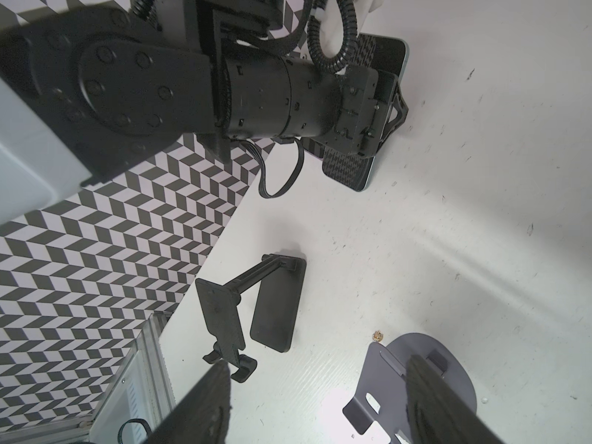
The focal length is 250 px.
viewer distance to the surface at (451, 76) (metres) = 0.284
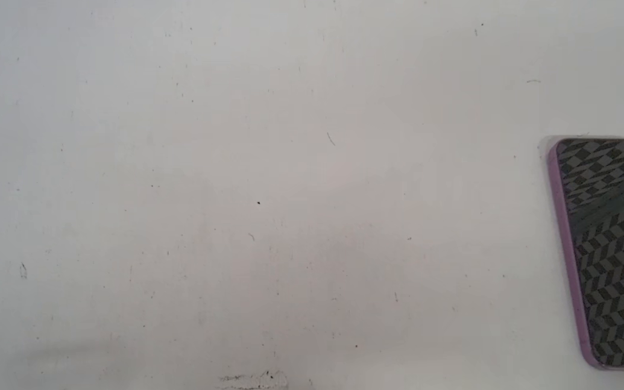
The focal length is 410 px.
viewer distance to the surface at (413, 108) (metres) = 0.319
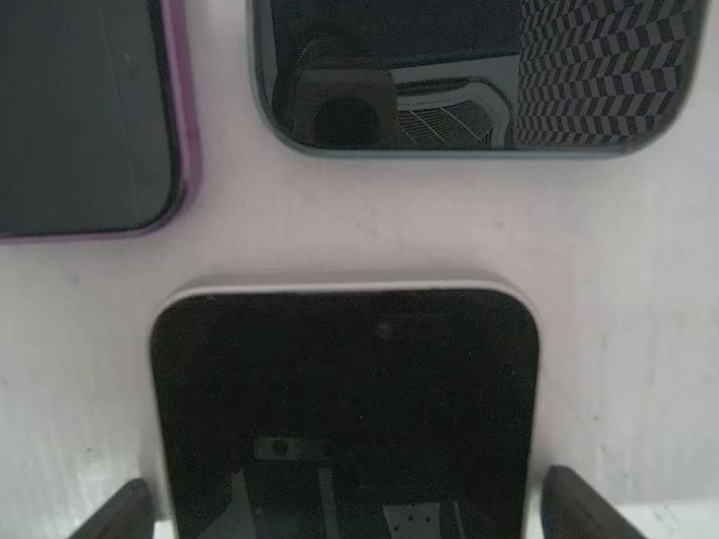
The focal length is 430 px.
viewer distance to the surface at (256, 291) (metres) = 0.080
